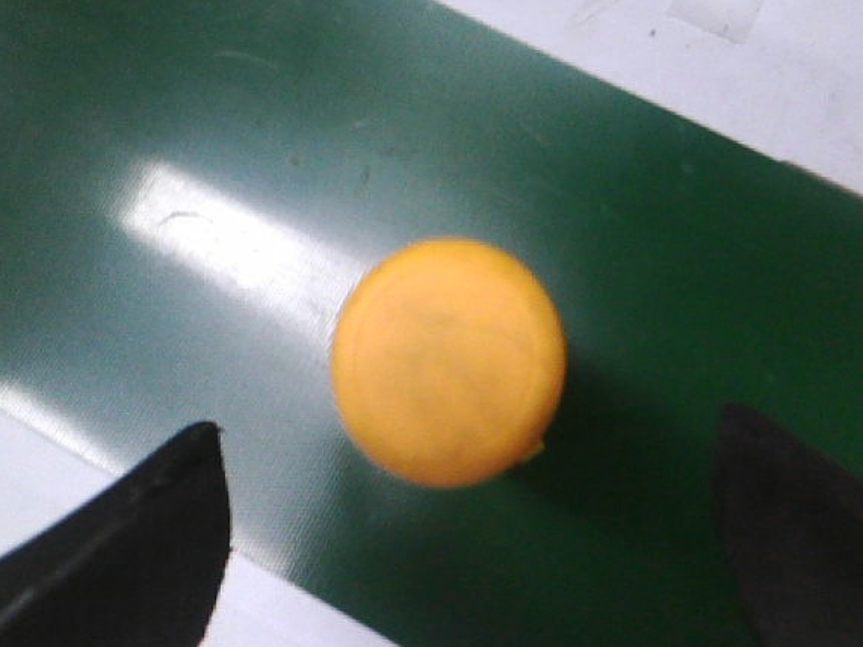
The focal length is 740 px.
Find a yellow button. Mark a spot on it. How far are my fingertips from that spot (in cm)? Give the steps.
Where the fingertips would meet: at (481, 472), depth ~ 11.7 cm
Yellow button: at (448, 342), depth ~ 11.5 cm
Ahead = object depth - fingertip depth = 11.5 - 11.7 = -0.2 cm
Right of the fingertips ~ -0.5 cm
Down from the fingertips ~ -2.1 cm
Straight-line distance = sqrt(ahead**2 + right**2 + down**2) = sqrt((-0.2)**2 + (-0.5)**2 + (-2.1)**2) = 2.2 cm
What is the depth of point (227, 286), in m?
0.20
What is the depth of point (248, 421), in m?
0.19
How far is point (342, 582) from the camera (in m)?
0.18
